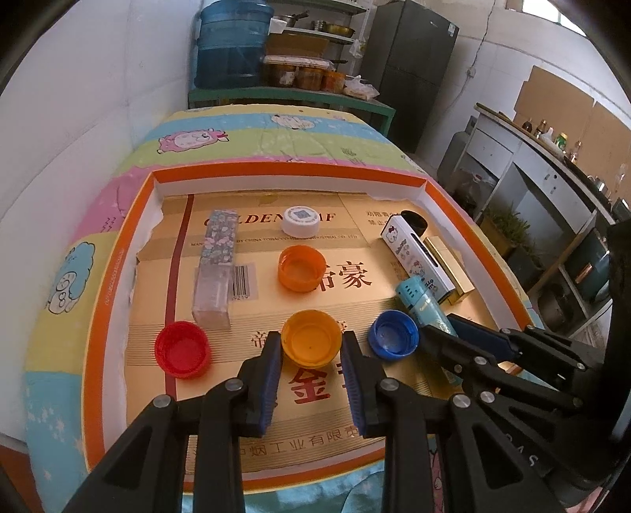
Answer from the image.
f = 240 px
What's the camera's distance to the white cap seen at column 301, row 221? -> 181 millimetres
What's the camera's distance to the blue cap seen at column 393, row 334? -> 142 millimetres
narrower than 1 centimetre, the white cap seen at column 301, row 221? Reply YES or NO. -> NO
